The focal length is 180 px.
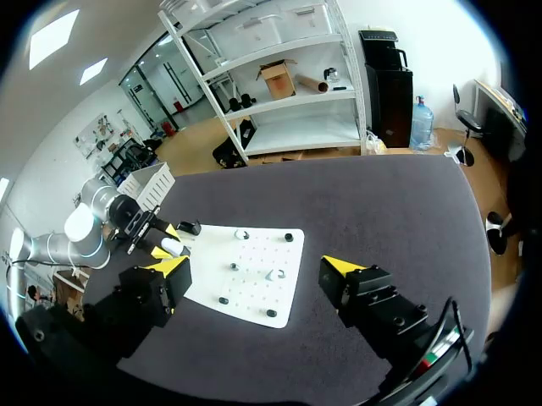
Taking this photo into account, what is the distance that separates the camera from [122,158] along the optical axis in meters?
2.684

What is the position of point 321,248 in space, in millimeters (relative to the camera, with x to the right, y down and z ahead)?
(94, 79, 258)

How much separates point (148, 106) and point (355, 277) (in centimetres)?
491.6

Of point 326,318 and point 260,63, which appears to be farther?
point 260,63

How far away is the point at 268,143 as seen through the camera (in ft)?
5.407

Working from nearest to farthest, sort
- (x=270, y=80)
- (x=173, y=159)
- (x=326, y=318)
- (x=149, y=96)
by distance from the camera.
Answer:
(x=326, y=318) < (x=270, y=80) < (x=173, y=159) < (x=149, y=96)

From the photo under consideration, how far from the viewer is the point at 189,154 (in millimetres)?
2688

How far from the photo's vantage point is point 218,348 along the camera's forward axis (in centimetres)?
19.8

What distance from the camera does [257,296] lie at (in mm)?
237

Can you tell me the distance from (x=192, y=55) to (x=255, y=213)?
11.940ft

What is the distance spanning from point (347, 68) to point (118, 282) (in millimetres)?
1986

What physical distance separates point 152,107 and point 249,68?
3.495 meters

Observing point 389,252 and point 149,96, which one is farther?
point 149,96

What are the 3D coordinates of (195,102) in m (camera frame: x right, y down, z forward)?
(-1.505, -2.190, 3.540)

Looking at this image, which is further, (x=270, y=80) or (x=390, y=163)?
(x=270, y=80)

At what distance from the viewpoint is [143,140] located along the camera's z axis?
3869 mm

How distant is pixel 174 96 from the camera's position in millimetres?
3322

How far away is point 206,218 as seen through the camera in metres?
0.398

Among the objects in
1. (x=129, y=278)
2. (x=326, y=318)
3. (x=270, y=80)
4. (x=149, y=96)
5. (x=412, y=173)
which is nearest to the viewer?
(x=129, y=278)

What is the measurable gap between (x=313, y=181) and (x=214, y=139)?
2.615m

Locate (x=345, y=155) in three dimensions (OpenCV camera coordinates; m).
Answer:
(0.736, -0.366, 1.407)

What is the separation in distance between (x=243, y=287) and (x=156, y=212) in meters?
0.267

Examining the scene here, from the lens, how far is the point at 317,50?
1.102 m
